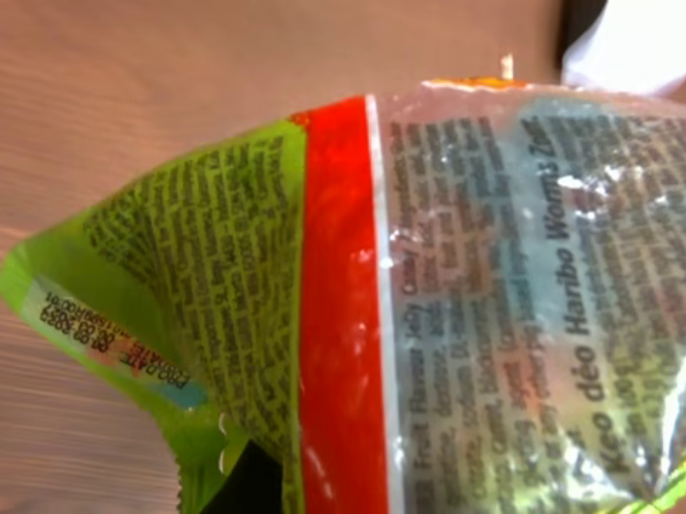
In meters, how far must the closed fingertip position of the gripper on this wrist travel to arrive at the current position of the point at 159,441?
0.26

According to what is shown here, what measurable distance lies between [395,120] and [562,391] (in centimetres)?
5.4

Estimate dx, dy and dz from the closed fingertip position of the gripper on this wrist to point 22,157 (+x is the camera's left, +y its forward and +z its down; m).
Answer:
(0.219, 0.219, -0.102)

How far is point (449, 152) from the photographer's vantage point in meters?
0.08

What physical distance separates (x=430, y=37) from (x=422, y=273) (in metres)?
0.39

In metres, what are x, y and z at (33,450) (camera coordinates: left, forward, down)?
(0.199, 0.293, 0.125)

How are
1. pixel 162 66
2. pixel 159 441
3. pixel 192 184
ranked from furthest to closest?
1. pixel 162 66
2. pixel 159 441
3. pixel 192 184

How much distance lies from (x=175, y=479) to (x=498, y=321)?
0.31m

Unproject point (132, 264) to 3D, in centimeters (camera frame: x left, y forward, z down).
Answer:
(4.1, 9.0, 0.2)

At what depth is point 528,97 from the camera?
0.296ft

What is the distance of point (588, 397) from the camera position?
0.07m

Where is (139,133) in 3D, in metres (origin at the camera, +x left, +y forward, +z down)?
(0.148, 0.334, -0.090)

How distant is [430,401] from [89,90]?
0.36m

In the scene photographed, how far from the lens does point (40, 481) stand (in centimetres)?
29.2

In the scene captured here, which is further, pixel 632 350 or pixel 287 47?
pixel 287 47

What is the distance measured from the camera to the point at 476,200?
78 millimetres

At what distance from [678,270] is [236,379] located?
2.85 inches

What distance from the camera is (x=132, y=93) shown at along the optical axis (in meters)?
0.34

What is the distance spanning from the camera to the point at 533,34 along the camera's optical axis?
1.398ft

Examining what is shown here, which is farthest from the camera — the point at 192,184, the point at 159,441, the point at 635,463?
the point at 159,441

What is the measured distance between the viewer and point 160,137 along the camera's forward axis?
1.108ft

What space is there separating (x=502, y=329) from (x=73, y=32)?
0.39 metres

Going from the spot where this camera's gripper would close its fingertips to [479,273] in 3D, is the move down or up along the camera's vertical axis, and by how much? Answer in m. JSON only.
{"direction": "up", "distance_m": 0.031}

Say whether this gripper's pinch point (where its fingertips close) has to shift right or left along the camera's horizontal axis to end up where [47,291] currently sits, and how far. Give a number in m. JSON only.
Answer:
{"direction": "left", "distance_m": 0.058}

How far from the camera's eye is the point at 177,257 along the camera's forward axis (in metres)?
0.08

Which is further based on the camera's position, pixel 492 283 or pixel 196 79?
pixel 196 79
